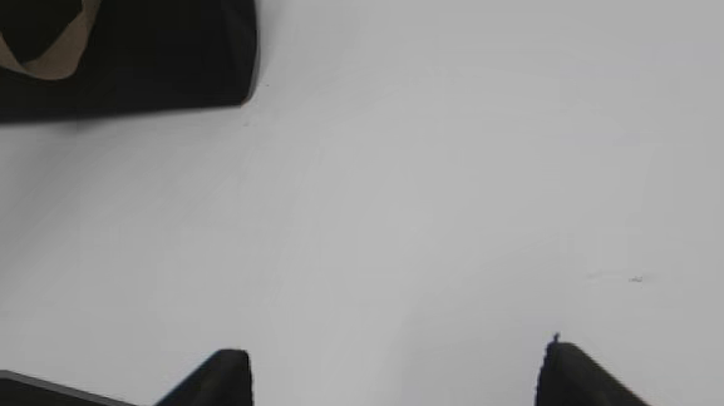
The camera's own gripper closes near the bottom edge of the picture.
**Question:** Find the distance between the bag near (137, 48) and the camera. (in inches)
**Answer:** 16.1 inches.

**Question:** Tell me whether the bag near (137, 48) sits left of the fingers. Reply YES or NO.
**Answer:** YES.

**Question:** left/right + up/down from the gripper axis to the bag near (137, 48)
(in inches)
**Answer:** Left: 6.5 inches, up: 1.4 inches.

